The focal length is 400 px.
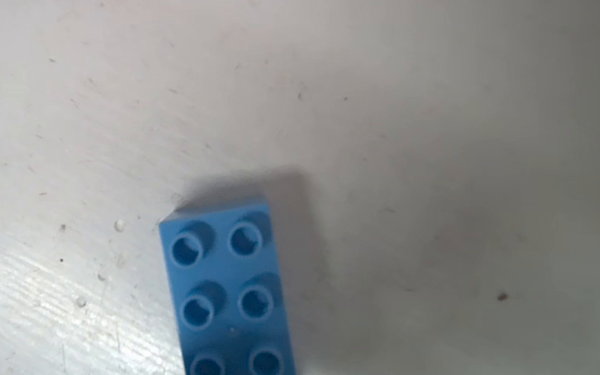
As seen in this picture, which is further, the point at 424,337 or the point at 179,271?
the point at 424,337

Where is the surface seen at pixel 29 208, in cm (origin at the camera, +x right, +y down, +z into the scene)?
(-9.1, 0.7, 11.7)

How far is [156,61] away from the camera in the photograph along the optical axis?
0.119 m

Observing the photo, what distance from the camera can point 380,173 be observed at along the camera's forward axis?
0.136 m

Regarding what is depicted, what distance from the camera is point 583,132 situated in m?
0.144

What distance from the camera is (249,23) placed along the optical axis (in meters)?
0.123

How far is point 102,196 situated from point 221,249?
0.048 m

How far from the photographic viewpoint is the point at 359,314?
141mm

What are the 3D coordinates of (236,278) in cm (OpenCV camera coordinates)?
(-1.8, 2.3, 10.7)

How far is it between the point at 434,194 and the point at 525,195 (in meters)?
0.027

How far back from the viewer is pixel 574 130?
0.471ft

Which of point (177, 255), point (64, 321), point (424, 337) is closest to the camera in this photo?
point (177, 255)

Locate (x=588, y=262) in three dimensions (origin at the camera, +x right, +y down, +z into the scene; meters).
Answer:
(0.085, 0.022, 0.150)

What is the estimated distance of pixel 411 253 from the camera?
0.141 metres

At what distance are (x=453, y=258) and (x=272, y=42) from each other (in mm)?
85

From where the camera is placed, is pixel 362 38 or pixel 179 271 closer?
pixel 179 271

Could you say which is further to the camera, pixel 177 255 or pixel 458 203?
pixel 458 203

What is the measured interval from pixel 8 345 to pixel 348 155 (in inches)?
5.23

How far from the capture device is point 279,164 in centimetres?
13.0

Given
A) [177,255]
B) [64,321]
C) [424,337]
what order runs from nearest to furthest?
1. [177,255]
2. [64,321]
3. [424,337]

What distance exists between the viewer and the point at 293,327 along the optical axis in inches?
5.43

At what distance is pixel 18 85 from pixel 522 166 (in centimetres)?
16.0

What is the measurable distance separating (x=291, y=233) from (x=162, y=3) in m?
0.079
